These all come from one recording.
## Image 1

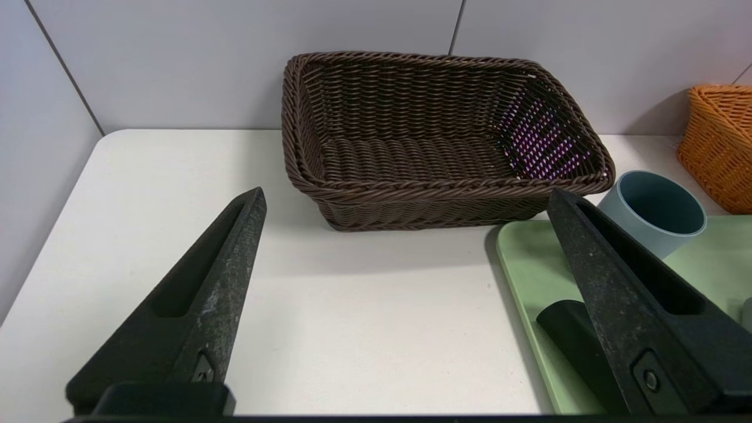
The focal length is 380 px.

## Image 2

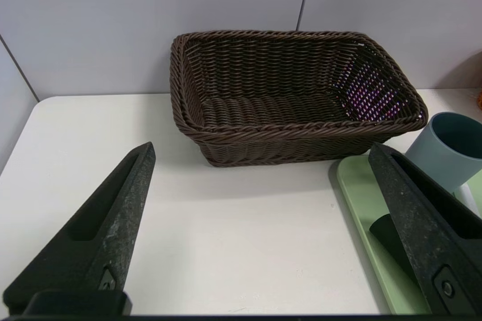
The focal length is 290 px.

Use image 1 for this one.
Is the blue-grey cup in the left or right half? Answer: right
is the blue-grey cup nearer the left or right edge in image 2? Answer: right
